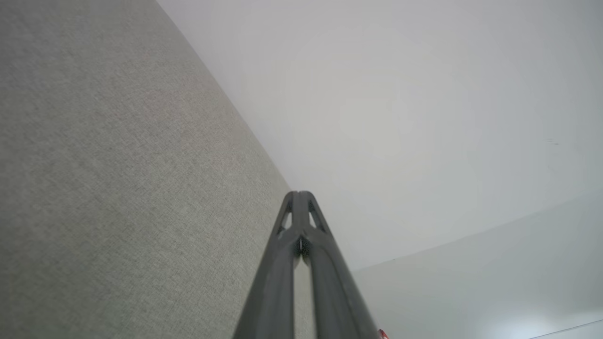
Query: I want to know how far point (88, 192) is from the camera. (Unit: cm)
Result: 15.5 cm
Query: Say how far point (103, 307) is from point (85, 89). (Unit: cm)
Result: 16.7 cm
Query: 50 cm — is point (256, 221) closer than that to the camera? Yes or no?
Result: yes
